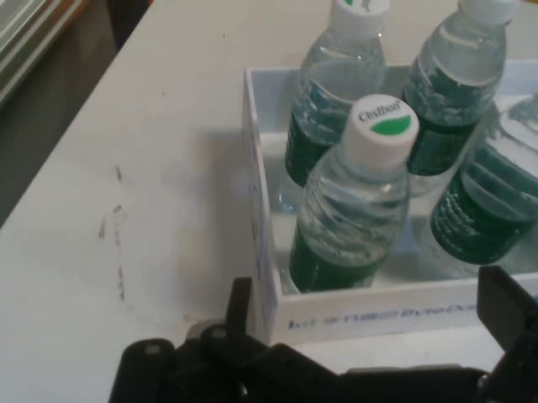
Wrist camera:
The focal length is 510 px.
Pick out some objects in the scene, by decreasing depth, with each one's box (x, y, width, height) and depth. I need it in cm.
1. clear plastic water bottle: [404, 0, 115, 196]; 32.4 cm
2. white box: [243, 60, 295, 283]; 31.1 cm
3. clear plastic water bottle: [420, 94, 118, 183]; 31.1 cm
4. clear plastic water bottle: [280, 0, 109, 212]; 30.1 cm
5. clear plastic water bottle: [289, 95, 130, 197]; 25.4 cm

